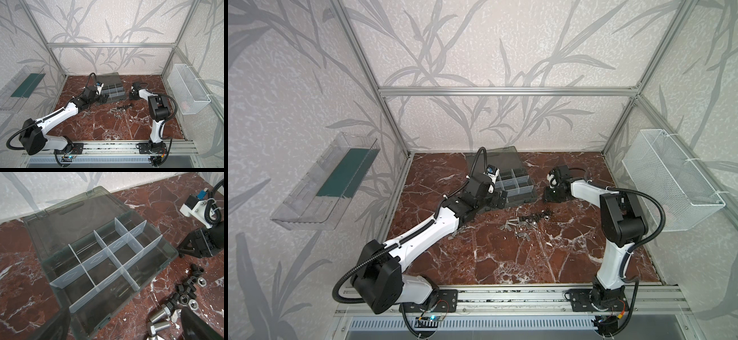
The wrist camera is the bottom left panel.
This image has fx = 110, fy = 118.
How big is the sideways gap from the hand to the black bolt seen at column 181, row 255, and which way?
For the black bolt seen at column 181, row 255: 7.0 inches right.
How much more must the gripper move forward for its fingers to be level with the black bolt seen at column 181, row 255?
9.5 inches or so.
